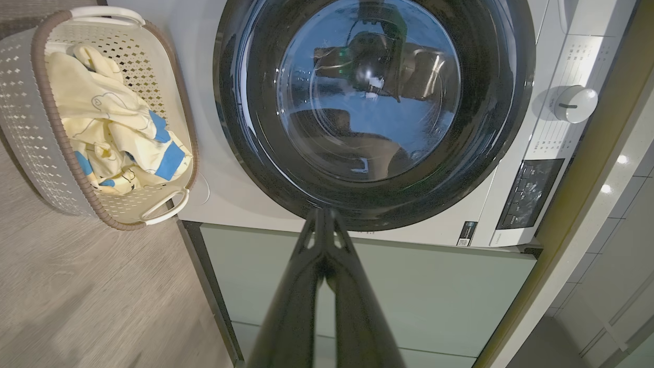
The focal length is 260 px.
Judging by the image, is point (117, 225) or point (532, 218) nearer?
point (117, 225)

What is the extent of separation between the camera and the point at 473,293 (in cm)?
59.0

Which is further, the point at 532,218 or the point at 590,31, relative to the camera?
the point at 532,218

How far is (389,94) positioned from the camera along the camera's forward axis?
0.437 metres

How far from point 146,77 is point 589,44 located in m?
0.716

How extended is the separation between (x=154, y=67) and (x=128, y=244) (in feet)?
1.213

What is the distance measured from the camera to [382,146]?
0.473 metres

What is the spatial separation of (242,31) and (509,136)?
439 mm

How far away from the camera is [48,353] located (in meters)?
0.386

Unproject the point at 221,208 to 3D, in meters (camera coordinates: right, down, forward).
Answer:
(-0.251, 0.059, 0.602)

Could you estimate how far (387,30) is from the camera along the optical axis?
1.292ft

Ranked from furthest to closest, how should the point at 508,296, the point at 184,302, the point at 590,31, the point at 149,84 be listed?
the point at 184,302
the point at 508,296
the point at 149,84
the point at 590,31

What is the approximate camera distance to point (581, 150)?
0.431 m

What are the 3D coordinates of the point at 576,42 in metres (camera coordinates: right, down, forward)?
(0.356, -0.202, 0.343)

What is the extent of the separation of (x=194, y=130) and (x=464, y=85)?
1.645ft

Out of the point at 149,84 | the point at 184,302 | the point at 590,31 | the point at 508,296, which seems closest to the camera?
the point at 590,31

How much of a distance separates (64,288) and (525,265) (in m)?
0.866

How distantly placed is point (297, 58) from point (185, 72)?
21.2 centimetres

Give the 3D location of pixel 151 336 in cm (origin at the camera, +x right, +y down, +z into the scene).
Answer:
(-43.3, 37.8, 61.5)

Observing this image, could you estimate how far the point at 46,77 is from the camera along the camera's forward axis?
249 mm

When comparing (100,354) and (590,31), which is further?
(100,354)

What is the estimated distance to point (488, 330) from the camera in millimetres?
645

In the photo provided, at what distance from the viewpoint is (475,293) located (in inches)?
23.17
